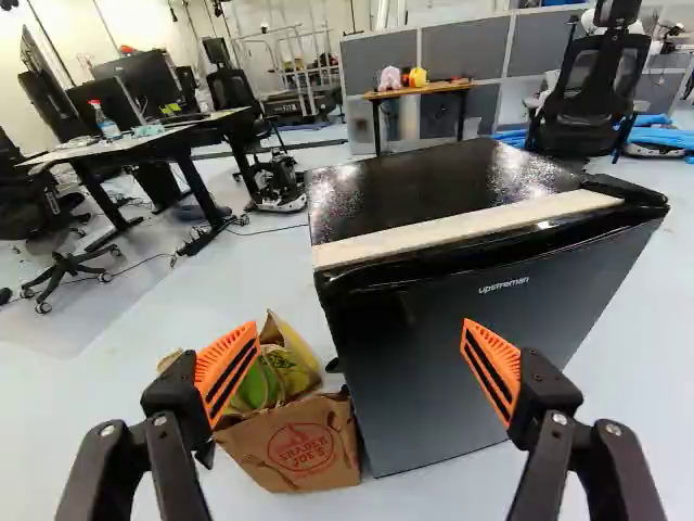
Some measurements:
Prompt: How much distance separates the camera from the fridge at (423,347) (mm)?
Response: 376 mm

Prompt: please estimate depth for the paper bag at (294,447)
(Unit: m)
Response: 0.685 m

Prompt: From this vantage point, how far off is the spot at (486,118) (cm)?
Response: 275.7 cm

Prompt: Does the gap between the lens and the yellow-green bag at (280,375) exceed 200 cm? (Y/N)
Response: N

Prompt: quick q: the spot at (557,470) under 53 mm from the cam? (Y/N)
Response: N

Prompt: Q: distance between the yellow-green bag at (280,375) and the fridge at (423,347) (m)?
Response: 0.685 m

